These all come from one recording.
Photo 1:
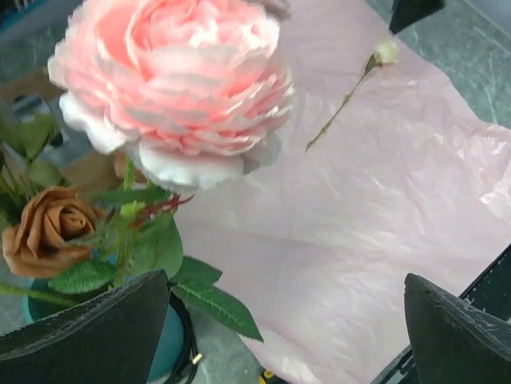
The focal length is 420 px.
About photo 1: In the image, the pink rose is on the left.
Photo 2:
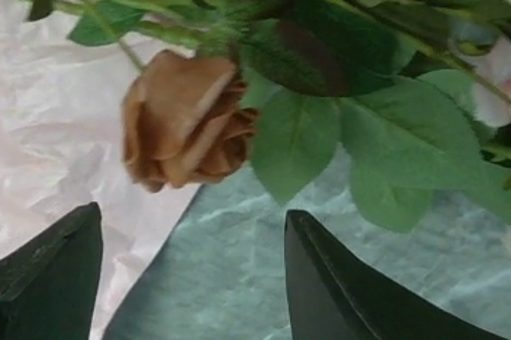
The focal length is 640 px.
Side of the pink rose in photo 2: right.
